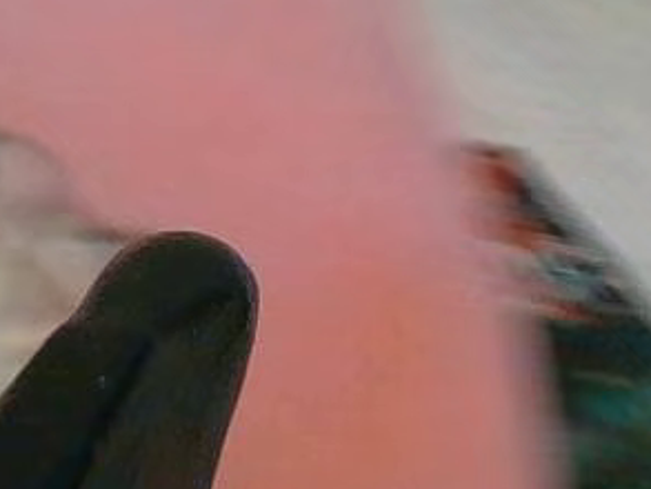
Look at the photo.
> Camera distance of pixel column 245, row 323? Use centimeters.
10.1 cm from the camera.
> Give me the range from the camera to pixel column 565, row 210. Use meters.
Roughly 0.423 m.
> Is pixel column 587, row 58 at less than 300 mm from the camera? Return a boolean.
false
